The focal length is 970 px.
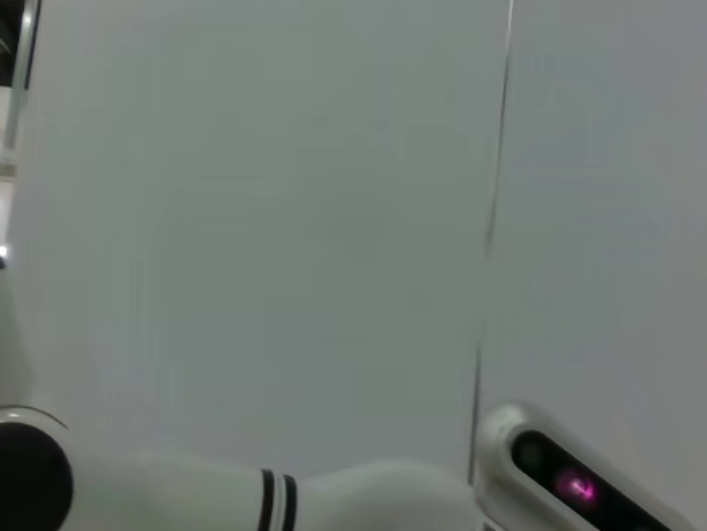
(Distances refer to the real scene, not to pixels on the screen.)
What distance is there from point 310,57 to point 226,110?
0.281 ft

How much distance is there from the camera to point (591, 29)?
0.831 m

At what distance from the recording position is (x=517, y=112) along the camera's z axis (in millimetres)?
823

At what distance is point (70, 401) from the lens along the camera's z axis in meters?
0.800

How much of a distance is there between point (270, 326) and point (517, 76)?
296 mm

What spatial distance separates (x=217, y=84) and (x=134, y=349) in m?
0.236

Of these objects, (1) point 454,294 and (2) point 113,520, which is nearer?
(2) point 113,520

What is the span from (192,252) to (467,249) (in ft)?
0.750

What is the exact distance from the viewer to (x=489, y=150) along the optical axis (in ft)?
2.690

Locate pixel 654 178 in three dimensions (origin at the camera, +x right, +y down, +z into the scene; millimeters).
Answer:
(245, -71, 810)

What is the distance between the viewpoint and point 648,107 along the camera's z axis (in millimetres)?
818

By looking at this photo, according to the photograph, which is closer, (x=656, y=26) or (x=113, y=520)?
(x=113, y=520)

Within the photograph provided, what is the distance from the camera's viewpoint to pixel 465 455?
0.794 meters

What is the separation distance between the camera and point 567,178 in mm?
814

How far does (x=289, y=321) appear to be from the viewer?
0.806 m

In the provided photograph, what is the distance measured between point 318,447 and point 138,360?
0.165 m

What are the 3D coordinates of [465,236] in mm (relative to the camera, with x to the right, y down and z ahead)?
(93, -24, 811)

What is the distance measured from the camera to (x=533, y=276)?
80.6 cm

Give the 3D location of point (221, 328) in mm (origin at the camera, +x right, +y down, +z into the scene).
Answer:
(-109, 52, 806)

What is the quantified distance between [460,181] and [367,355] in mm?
165
